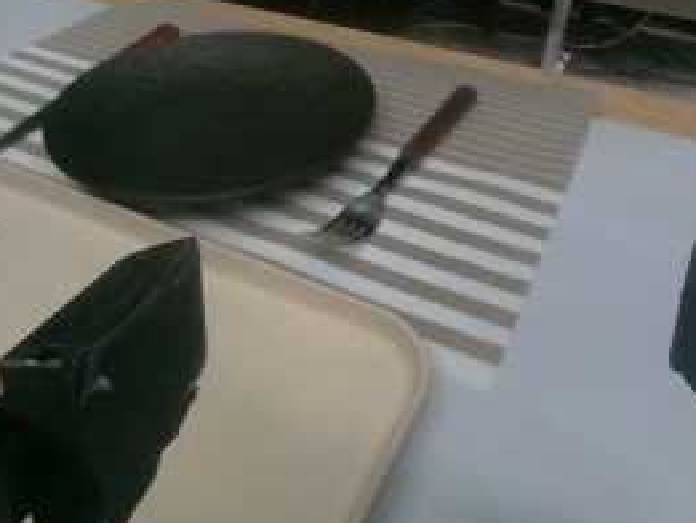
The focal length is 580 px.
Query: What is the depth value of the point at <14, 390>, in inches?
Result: 2.5in
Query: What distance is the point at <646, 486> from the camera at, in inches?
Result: 8.4in
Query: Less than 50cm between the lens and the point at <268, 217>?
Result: yes
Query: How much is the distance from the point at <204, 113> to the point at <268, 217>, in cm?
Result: 11.5cm
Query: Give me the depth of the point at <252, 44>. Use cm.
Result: 44.2cm
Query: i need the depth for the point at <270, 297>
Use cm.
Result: 28.2cm
